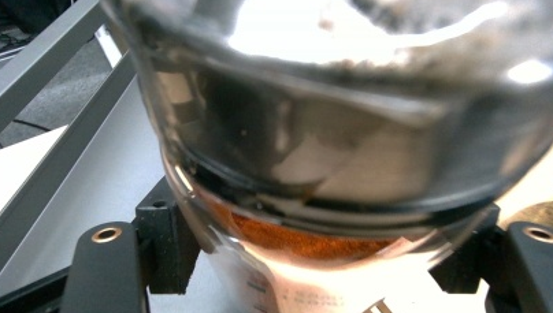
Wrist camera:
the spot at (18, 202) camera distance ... 18.3 centimetres
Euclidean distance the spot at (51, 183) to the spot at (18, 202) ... 2.6 centimetres
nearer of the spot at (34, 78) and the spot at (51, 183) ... the spot at (34, 78)
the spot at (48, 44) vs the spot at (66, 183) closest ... the spot at (48, 44)
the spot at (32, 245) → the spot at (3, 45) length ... 207.8 centimetres
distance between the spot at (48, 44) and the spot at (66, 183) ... 10.6 centimetres
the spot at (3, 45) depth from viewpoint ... 161.5 centimetres
